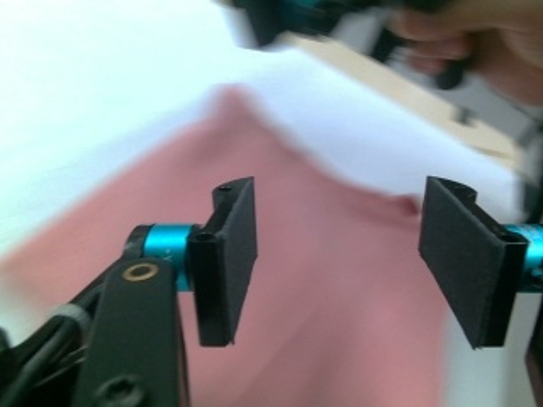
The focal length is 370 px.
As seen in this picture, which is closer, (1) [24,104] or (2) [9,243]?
(2) [9,243]

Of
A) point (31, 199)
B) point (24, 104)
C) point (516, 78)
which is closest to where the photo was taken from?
point (516, 78)

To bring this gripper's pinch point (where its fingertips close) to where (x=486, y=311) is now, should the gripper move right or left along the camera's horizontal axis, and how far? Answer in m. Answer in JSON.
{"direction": "right", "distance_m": 0.024}

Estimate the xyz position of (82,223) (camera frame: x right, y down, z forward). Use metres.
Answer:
(-0.098, 0.010, 0.203)

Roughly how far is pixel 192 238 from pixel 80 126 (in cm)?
21.1

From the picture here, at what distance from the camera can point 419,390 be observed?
181mm

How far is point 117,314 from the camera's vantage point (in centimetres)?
6.0

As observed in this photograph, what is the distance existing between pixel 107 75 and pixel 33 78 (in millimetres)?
48

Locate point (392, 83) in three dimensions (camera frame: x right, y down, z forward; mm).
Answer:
(143, -140, 419)

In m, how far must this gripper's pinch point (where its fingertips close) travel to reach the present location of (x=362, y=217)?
0.150

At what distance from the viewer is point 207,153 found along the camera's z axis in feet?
0.867

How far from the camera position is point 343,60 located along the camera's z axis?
424mm

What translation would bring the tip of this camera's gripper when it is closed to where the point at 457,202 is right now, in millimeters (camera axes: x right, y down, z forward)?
(25, -8, -25)

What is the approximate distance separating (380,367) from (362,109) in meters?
0.252

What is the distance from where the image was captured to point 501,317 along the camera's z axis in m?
0.073

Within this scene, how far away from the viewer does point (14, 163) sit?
21.9 cm

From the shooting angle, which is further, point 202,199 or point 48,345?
point 202,199

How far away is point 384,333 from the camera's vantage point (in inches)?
7.72

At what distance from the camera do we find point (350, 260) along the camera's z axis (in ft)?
0.734

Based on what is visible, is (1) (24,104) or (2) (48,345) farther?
(1) (24,104)

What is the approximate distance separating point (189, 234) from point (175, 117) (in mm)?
220

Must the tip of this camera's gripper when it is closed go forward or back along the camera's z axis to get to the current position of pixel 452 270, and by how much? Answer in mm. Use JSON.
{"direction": "back", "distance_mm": 23}

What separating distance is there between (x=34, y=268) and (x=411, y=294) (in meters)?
0.199

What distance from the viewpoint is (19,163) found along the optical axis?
8.64 inches

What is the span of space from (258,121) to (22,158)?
0.525 ft

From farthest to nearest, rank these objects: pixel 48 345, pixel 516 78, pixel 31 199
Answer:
pixel 31 199 → pixel 516 78 → pixel 48 345

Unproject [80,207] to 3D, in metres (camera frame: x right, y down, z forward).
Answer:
(-0.102, 0.002, 0.209)
